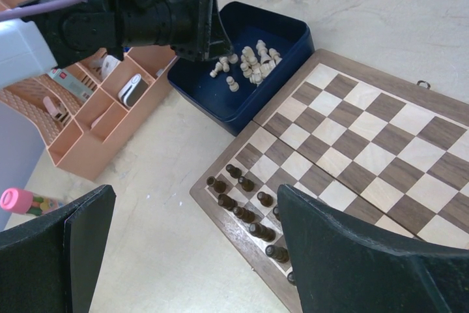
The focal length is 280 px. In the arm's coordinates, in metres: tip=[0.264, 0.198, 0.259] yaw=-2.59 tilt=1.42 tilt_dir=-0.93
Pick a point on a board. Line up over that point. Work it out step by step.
Board: pixel (378, 128)
Where the gripper would land: (297, 255)
Error right in the image ≈ 0.116 m
Error up in the image ≈ 0.131 m
Image right, in the arm's axes = (cos(yaw), sin(yaw)) = (cos(-2.59), sin(-2.59)) = (-0.852, -0.524)
Image up, in the arm's axes = (-sin(yaw), cos(yaw)) = (0.524, -0.852)
Move = error right × image right + error up × image up = 0.116 × (-0.852, -0.524) + 0.131 × (0.524, -0.852) = (-0.030, -0.172) m
New position = tip + move = (0.264, 0.198) + (-0.030, -0.172) = (0.234, 0.026) m
Length of the move = √((-0.030)² + (-0.172)²) = 0.175 m
Lined up before the move (within 0.02 m)? 0.175 ≥ 0.02, so no
